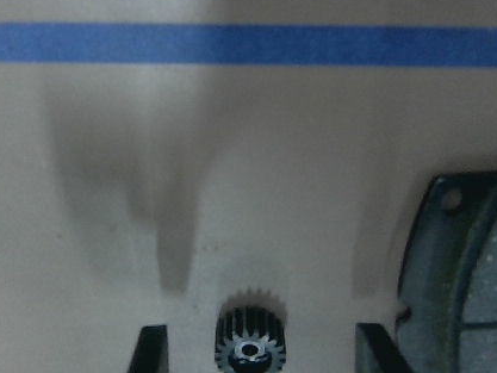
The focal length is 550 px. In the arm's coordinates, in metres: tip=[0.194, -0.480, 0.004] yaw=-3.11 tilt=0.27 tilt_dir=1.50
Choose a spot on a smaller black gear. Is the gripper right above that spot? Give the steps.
Smaller black gear: at (250, 344)
Where the gripper would land: (260, 343)
Gap right in the picture ≈ -0.002 m
Gap up in the picture ≈ -0.003 m
Picture right, in the arm's axes = (cos(yaw), sin(yaw)) = (cos(-3.11), sin(-3.11)) = (-1.000, -0.032)
Picture up, in the arm's axes = (-sin(yaw), cos(yaw)) = (0.032, -1.000)
Move = gap right × picture right + gap up × picture up = -0.002 × (-1.000, -0.032) + (-0.003) × (0.032, -1.000) = (0.002, 0.003) m
Target = tip + move = (0.194, -0.480) + (0.002, 0.003) = (0.196, -0.477) m
Distance to move = √(0.002² + 0.003²) = 0.004 m
Lined up (within 0.02 m)? 0.004 < 0.02, so yes
